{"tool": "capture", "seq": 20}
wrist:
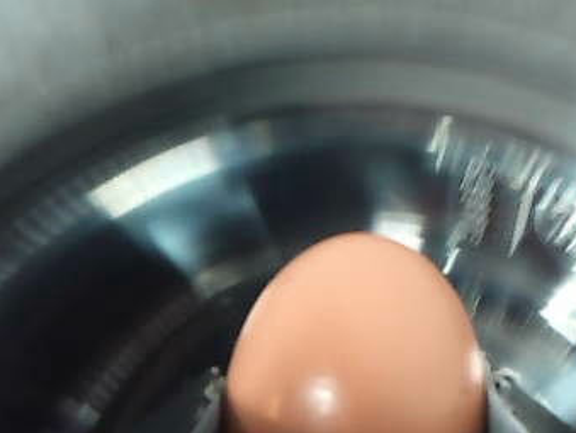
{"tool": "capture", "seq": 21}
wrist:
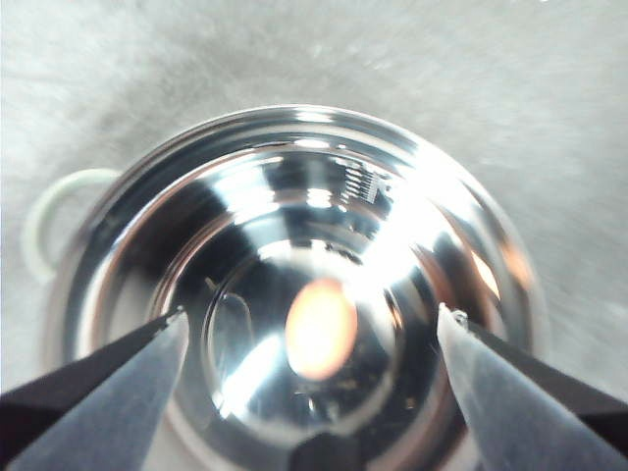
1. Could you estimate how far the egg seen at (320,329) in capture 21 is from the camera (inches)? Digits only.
10.8
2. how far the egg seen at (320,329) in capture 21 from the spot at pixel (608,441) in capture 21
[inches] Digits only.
8.3
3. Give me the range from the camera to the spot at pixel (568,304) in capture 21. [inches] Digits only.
13.1
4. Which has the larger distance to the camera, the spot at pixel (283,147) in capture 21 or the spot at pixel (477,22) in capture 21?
spot at pixel (477,22) in capture 21
